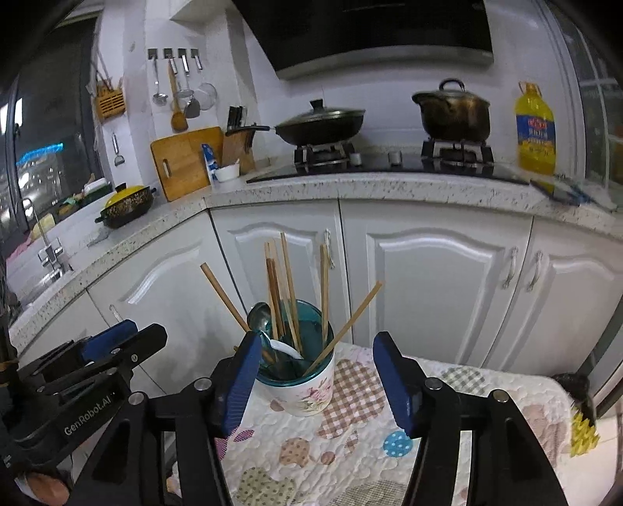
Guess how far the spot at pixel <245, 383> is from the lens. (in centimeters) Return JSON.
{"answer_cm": 9.7}
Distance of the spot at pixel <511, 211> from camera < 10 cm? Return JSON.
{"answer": false}
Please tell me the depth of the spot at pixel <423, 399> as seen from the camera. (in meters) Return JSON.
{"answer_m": 0.074}
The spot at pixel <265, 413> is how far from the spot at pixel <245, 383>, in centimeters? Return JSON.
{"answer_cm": 29.9}
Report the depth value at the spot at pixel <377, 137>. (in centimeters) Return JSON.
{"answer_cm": 87.7}
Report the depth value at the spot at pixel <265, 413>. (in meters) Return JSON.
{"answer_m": 0.336}
